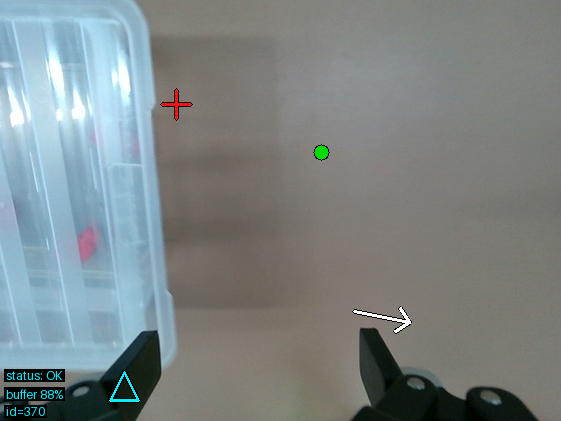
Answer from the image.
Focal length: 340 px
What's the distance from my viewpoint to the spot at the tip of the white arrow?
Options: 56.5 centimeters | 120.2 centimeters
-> 56.5 centimeters
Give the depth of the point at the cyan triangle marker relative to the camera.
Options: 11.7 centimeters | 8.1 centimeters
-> 11.7 centimeters
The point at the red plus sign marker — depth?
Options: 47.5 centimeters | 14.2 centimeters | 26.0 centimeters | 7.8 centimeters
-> 47.5 centimeters
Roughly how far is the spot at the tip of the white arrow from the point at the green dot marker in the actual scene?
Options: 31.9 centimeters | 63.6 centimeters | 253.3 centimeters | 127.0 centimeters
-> 31.9 centimeters
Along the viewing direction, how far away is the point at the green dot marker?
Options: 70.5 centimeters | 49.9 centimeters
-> 49.9 centimeters
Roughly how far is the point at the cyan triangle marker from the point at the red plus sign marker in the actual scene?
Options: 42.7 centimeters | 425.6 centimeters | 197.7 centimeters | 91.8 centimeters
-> 42.7 centimeters
